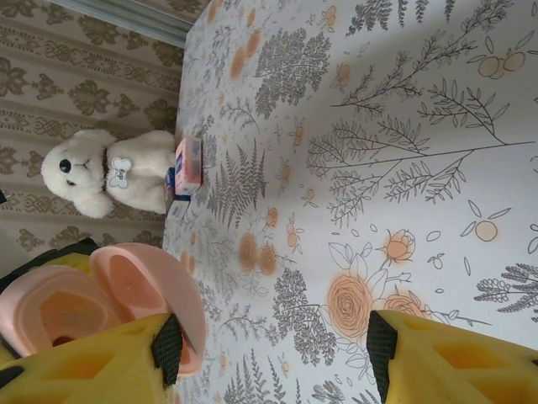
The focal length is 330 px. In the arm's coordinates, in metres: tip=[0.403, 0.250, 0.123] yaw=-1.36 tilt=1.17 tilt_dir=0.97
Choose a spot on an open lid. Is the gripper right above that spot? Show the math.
Open lid: at (151, 286)
Going straight down, the gripper lands at: (477, 313)
Gap right in the image ≈ -0.011 m
Gap up in the image ≈ 0.012 m
Image right, in the arm's axes = (cos(yaw), sin(yaw)) = (cos(-1.36), sin(-1.36)) = (0.209, -0.978)
Image up, in the arm's axes = (-sin(yaw), cos(yaw)) = (0.978, 0.209)
Move = gap right * image right + gap up * image up = -0.011 * (0.209, -0.978) + 0.012 * (0.978, 0.209) = (0.009, 0.013) m
New position = tip + move = (0.403, 0.250) + (0.009, 0.013) = (0.412, 0.263) m
Length of the move = sqrt(0.009^2 + 0.013^2) = 0.016 m
Lined up (within 0.02 m)? 0.016 < 0.02, so yes
